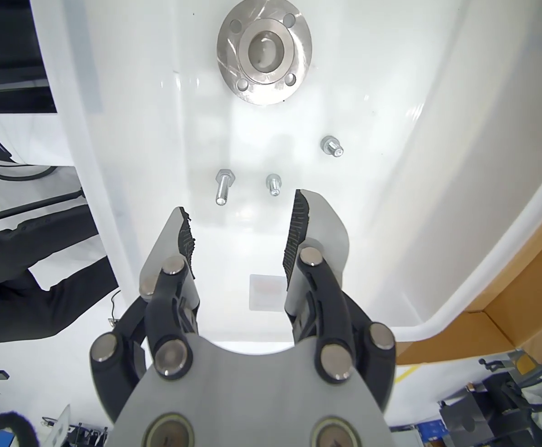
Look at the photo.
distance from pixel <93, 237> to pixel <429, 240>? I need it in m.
1.306 m.

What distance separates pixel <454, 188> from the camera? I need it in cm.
19.5 cm.

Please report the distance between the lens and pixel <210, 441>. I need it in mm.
46 mm.

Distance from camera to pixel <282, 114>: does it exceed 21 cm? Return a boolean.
False

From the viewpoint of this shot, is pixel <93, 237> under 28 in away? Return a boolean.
False

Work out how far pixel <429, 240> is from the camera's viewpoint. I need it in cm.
22.1 cm.

